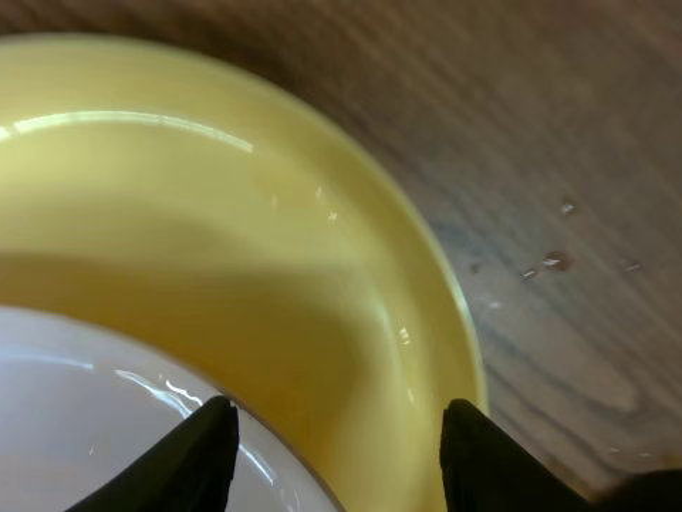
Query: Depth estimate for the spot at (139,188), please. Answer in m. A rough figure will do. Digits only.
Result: 0.13
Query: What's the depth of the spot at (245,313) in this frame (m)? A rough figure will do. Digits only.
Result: 0.13
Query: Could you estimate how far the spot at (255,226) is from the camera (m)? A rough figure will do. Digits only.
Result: 0.13
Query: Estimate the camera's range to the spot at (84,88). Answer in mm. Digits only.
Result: 117
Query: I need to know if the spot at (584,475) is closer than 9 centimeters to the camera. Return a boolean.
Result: False
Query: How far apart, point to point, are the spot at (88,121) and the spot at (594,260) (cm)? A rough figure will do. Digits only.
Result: 16
